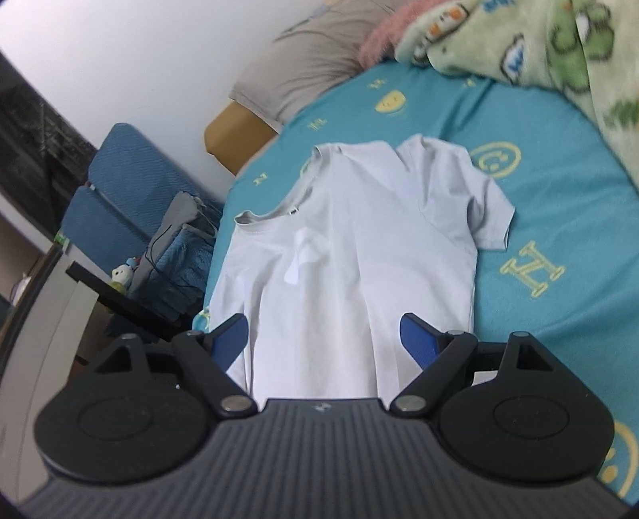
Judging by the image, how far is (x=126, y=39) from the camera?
73.5cm

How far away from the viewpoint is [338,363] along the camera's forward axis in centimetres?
24.9

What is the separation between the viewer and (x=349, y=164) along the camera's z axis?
402 millimetres

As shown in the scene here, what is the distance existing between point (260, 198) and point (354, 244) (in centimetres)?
38.2

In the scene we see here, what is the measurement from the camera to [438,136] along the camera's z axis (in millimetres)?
360

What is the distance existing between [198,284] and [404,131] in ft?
2.856

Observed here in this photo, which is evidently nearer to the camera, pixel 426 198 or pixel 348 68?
pixel 426 198

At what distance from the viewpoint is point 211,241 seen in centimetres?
101.0

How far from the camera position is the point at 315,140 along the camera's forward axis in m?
0.635

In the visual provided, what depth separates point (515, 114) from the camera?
298 mm

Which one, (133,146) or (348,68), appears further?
(133,146)

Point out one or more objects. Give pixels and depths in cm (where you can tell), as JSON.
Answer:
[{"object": "bed", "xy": [560, 168], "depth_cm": 22.1}, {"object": "green cartoon fleece blanket", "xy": [560, 48]}, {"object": "grey pillow", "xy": [304, 76], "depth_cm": 75.9}]

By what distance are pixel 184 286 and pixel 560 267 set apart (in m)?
1.076

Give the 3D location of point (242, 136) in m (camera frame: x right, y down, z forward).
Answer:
(-0.268, -0.425, 0.944)

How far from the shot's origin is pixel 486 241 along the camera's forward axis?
23.2 cm

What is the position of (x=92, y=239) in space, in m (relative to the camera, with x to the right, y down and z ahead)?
(-1.176, -0.092, 1.205)

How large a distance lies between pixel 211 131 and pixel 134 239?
0.678 metres

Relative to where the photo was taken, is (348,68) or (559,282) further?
(348,68)
